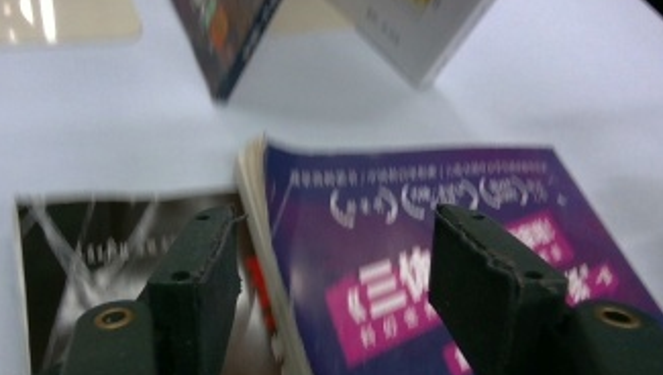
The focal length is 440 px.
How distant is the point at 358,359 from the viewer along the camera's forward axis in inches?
5.38

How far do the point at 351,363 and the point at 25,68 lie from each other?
0.163 metres

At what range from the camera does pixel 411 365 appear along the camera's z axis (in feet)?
0.465

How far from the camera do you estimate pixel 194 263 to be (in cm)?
7.3

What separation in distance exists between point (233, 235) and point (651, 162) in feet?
1.060

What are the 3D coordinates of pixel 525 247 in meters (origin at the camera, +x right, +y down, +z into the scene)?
(0.036, 0.011, 0.084)

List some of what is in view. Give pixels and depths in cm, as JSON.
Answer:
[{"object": "dark book", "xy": [100, 247], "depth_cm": 13.0}]

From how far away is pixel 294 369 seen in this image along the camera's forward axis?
13.5 cm

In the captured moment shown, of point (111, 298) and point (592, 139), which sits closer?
point (111, 298)

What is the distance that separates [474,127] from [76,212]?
20.6cm

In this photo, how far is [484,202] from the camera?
20.0 cm

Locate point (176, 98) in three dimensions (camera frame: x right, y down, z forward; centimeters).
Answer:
(-6.6, -3.8, 18.5)

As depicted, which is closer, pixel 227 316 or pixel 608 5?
pixel 227 316

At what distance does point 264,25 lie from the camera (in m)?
0.166

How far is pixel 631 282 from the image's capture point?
0.705 ft

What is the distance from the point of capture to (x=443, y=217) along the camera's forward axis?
10.0 centimetres

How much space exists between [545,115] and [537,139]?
30mm

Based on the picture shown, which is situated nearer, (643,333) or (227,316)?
(643,333)
